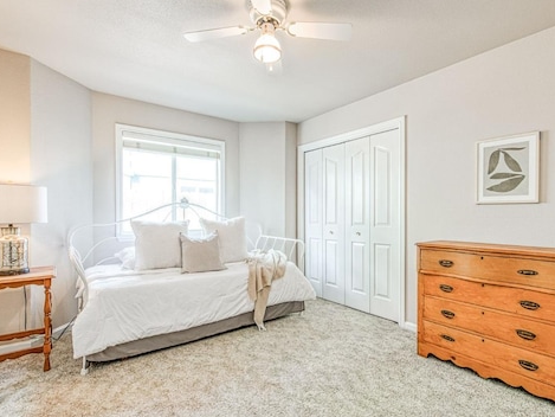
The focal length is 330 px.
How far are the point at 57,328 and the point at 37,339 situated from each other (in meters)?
0.28

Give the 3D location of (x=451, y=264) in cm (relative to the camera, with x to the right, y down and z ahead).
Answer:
(127, 41, 234)

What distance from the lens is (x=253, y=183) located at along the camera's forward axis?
4697mm

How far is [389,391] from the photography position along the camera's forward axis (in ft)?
6.75

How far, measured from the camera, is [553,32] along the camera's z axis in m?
2.13

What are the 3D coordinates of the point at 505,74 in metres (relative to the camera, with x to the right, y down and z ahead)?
(1.72, -1.01, 2.39)

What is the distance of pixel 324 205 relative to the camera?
166 inches

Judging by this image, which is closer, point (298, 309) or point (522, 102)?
point (522, 102)

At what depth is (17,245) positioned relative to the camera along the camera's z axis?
8.32 ft

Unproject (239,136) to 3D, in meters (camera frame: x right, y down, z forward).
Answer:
(-0.53, -1.03, 4.78)

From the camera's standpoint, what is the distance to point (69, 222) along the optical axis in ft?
10.8

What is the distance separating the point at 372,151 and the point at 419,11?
1687 millimetres

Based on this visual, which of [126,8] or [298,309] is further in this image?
[298,309]

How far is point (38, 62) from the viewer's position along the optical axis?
9.63 feet

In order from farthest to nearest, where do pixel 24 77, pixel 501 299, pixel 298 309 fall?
pixel 298 309, pixel 24 77, pixel 501 299

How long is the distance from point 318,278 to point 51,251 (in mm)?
2926

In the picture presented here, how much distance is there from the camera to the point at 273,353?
265cm

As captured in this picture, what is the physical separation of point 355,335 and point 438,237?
1160 millimetres

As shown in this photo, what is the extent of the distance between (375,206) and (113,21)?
280 centimetres

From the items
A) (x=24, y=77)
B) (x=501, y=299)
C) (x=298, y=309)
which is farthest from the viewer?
(x=298, y=309)

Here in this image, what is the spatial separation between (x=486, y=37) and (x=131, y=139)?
11.9 ft

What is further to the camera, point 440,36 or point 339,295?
point 339,295

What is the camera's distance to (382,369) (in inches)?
92.7
